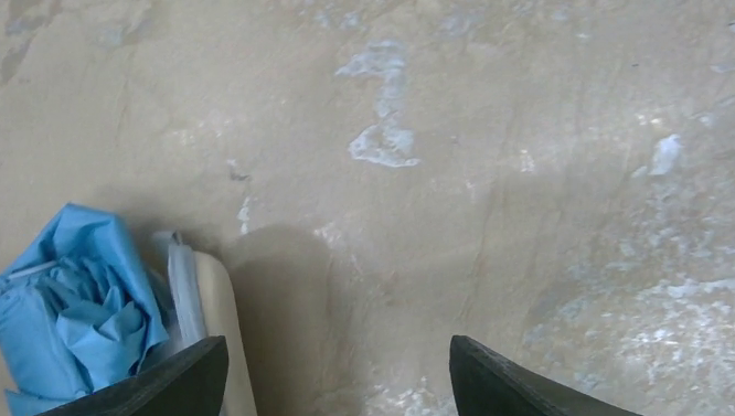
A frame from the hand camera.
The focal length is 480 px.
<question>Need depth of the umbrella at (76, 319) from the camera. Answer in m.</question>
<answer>0.185</answer>
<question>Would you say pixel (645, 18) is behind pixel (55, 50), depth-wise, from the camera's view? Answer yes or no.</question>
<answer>No.</answer>
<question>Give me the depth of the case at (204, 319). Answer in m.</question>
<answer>0.197</answer>
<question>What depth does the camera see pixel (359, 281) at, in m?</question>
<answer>0.227</answer>
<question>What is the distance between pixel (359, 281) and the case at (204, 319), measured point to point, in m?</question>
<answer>0.072</answer>
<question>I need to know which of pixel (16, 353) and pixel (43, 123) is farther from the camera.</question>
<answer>pixel (43, 123)</answer>
